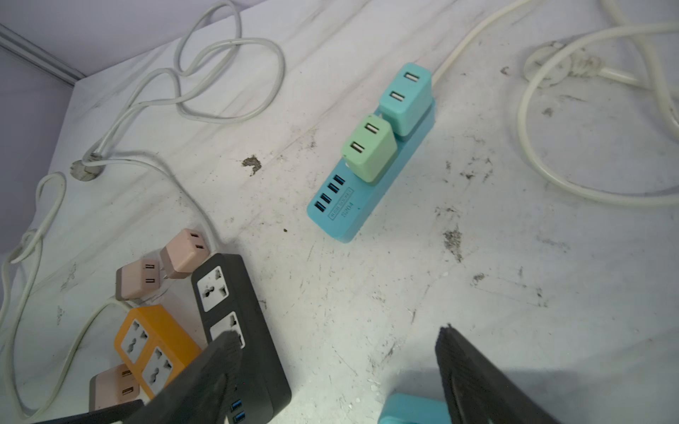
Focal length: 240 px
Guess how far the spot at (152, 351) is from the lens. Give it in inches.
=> Estimated at 10.4 in.
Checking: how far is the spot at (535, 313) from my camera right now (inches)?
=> 7.4 in, roughly.
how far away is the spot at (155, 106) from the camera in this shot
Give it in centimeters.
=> Looks like 42.6 cm.
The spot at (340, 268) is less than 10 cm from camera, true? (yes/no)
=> no
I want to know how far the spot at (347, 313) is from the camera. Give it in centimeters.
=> 23.5 cm.
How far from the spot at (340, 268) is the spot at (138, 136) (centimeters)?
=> Around 43.0 cm.
